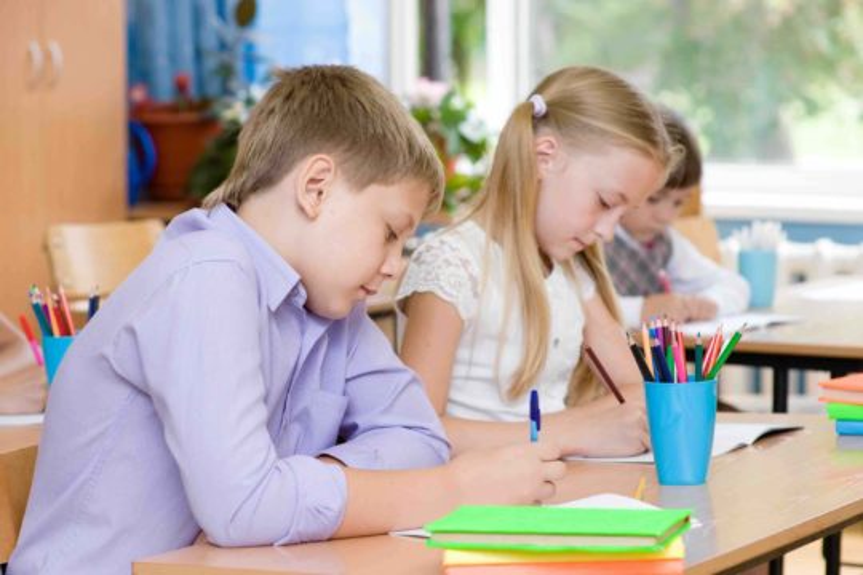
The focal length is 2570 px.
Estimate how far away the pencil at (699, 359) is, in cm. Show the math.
Opposite edges: (699, 333), (698, 381)
Actual size parallel to the image plane ≈ 4.8 cm
Apparent size = √((699 - 698)² + (381 - 333)²) = 48 px
Distance from the camera = focal length · actual size / apparent size = 2570 · 4.8 / 48 = 257.0 cm
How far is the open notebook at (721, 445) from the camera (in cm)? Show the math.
Opposite edges: (573, 458), (801, 428)
Actual size parallel to the image plane ≈ 24.6 cm
Apparent size = √((801 - 573)² + (458 - 428)²) = 230 px
Distance from the camera = focal length · actual size / apparent size = 2570 · 24.6 / 230 = 274.9 cm
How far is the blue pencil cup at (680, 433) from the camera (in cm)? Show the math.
Opposite edges: (680, 383), (680, 486)
Actual size parallel to the image plane ≈ 10.1 cm
Apparent size = 486 - 383 = 103 px
Distance from the camera = focal length · actual size / apparent size = 2570 · 10.1 / 103 = 252.0 cm
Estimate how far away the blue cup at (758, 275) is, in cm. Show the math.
Opposite edges: (758, 248), (758, 309)
Actual size parallel to the image plane ≈ 9.9 cm
Apparent size = 309 - 248 = 61 px
Distance from the camera = focal length · actual size / apparent size = 2570 · 9.9 / 61 = 417.1 cm
